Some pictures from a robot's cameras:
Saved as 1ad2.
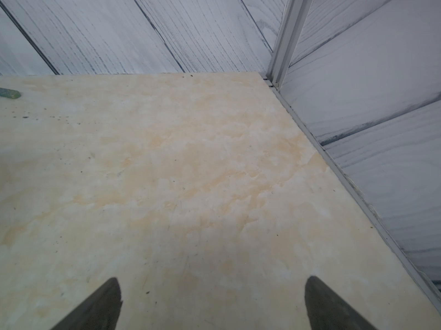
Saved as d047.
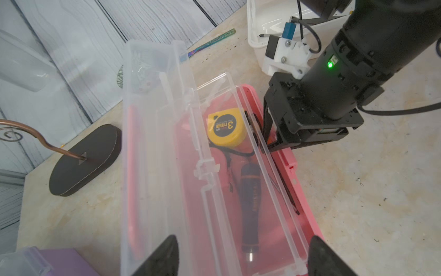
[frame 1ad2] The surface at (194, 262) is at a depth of 6 in.
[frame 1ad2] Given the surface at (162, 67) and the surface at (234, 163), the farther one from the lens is the surface at (162, 67).
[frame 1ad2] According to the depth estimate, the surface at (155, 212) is 7 in from the camera.
